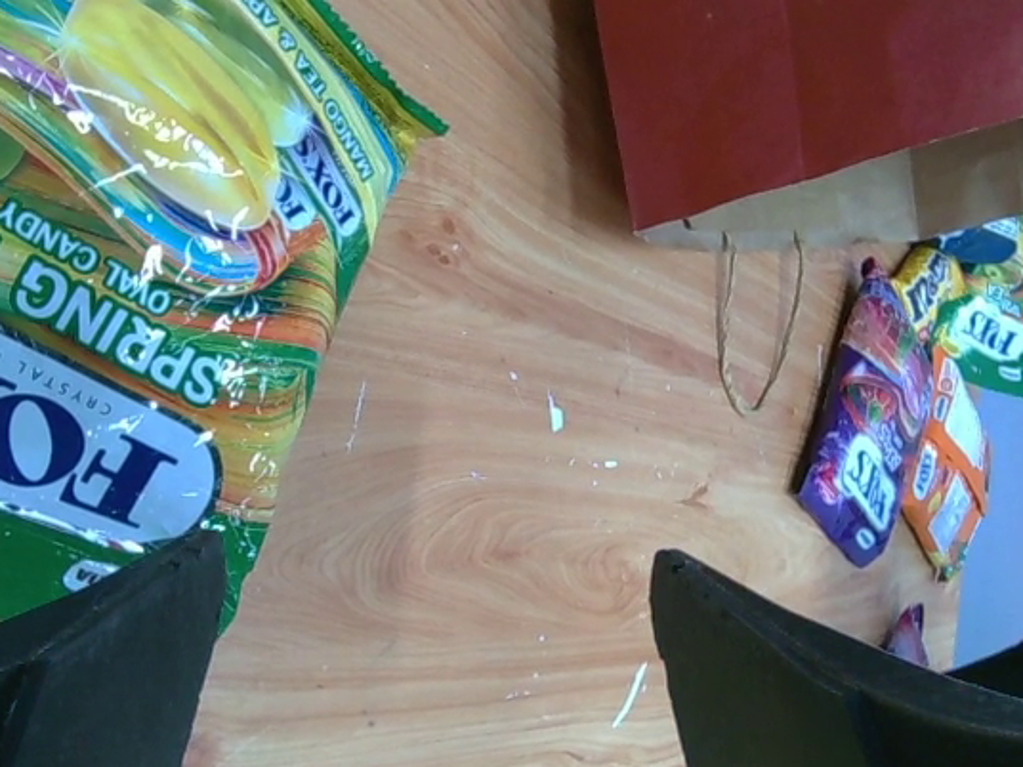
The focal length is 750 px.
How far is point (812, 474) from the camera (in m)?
0.428
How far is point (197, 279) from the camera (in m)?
0.164
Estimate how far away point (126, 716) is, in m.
0.104
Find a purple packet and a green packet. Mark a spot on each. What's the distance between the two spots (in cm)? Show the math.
Purple packet: at (876, 401), depth ≈ 44.7 cm
Green packet: at (102, 207), depth ≈ 14.8 cm
Gap across the image ≈ 33.4 cm
Depth gap = 44.7 - 14.8 = 29.9 cm
Distance = √(gap across the image² + depth gap²) = √(33.4² + 29.9²) = 44.8 cm
